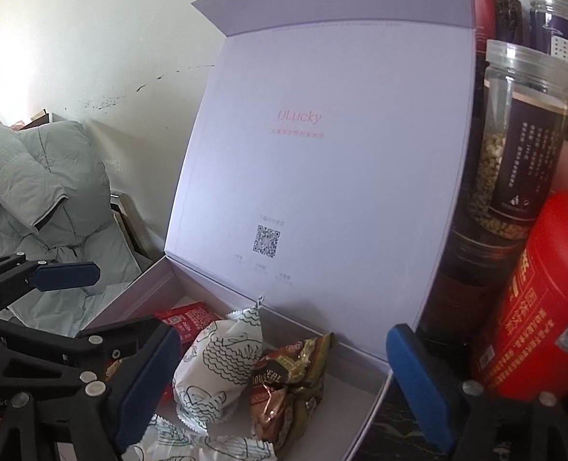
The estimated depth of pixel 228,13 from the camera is 20.8 centimetres.
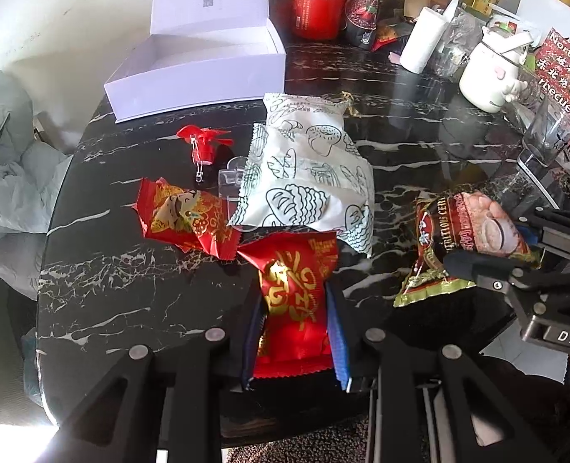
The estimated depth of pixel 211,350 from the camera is 7.3 centimetres.
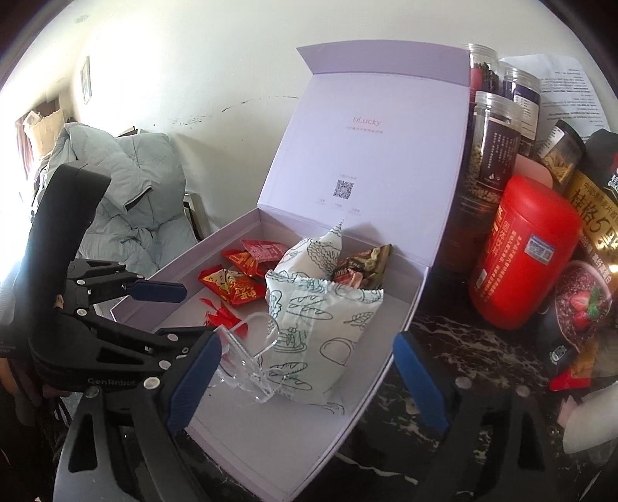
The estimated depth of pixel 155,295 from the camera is 17.8 centimetres.
